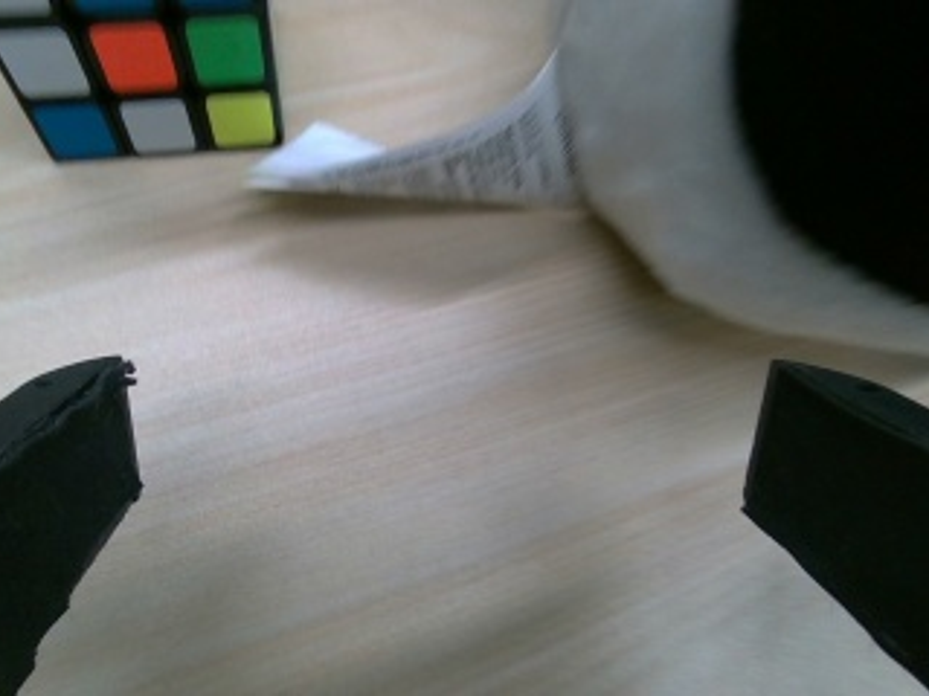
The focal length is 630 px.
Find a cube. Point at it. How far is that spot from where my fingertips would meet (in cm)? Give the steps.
Where the fingertips would meet: at (436, 390), depth ≈ 11.4 cm
Cube: at (134, 71), depth ≈ 13.2 cm
Forward = object depth − fingertip depth = 13.2 − 11.4 = 1.8 cm
Right of the fingertips ≈ -6.2 cm
Down from the fingertips ≈ -6.6 cm
Total distance = √(forward² + right² + down²) = √(1.8² + (-6.2)² + (-6.6)²) = 9.2 cm
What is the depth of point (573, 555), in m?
0.12
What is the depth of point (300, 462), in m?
0.12
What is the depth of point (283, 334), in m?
0.13
